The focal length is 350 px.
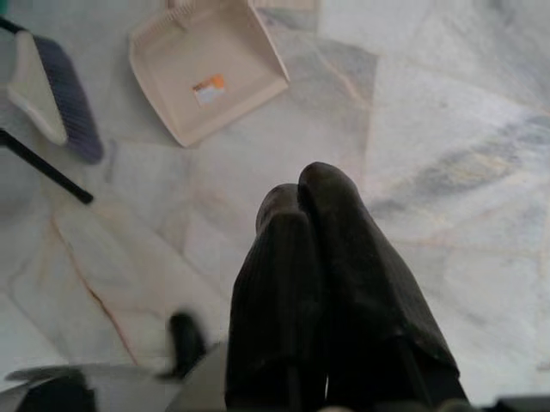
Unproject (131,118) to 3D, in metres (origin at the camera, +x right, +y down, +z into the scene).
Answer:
(-0.314, -0.178, 0.743)

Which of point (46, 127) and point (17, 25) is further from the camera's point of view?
point (17, 25)

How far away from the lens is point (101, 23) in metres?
0.807

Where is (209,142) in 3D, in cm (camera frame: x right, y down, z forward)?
(-13.9, -12.0, 70.9)

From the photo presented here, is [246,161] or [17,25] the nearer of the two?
[246,161]

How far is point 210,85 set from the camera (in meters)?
0.716

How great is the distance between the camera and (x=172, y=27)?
0.688 m

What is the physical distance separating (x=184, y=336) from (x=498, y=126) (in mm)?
710

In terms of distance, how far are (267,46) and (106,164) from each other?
414 mm

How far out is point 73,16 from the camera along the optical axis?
0.824 metres

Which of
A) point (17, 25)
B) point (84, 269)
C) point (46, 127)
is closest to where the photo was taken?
point (46, 127)

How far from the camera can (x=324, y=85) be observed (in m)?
0.700

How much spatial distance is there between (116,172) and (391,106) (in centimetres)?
58.0

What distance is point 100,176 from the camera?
2.417 feet

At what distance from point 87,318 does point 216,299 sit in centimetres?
27.4

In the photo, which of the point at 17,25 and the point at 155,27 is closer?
the point at 155,27

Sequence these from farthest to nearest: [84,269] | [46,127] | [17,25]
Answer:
1. [17,25]
2. [84,269]
3. [46,127]

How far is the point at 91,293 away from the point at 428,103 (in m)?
0.777

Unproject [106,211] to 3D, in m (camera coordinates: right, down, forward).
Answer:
(-0.359, 0.021, 0.725)

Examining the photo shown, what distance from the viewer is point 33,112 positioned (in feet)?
2.004

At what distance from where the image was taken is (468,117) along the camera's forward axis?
26.20 inches

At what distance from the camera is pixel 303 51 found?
711 mm

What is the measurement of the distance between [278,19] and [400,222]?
48.5cm
